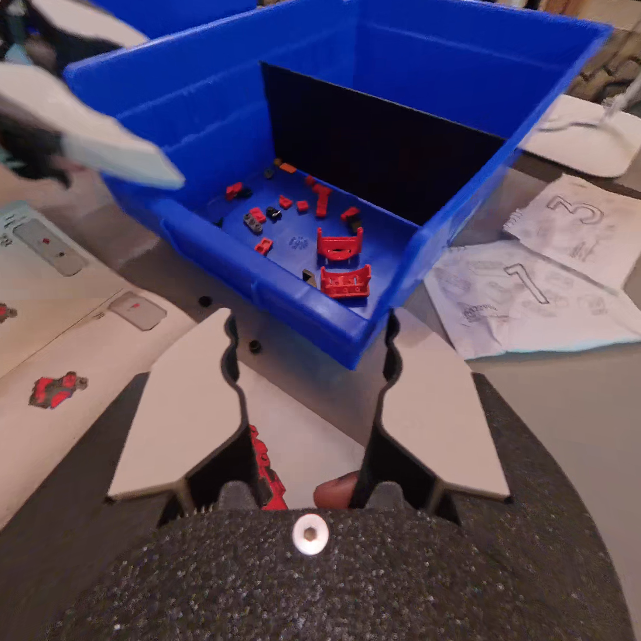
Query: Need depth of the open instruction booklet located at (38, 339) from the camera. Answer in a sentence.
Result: The camera is separated from the open instruction booklet located at (38, 339) by 17.8 centimetres.
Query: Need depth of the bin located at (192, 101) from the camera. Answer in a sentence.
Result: The camera is separated from the bin located at (192, 101) by 20.3 centimetres.
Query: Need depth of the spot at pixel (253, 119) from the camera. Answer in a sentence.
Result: The camera is separated from the spot at pixel (253, 119) by 24.5 centimetres.
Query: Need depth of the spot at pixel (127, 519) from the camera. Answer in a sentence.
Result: The camera is separated from the spot at pixel (127, 519) by 5.4 centimetres.
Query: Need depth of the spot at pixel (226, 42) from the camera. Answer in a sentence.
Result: The camera is separated from the spot at pixel (226, 42) by 20.3 centimetres.
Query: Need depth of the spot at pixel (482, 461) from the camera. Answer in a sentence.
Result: The camera is separated from the spot at pixel (482, 461) by 6.5 centimetres.
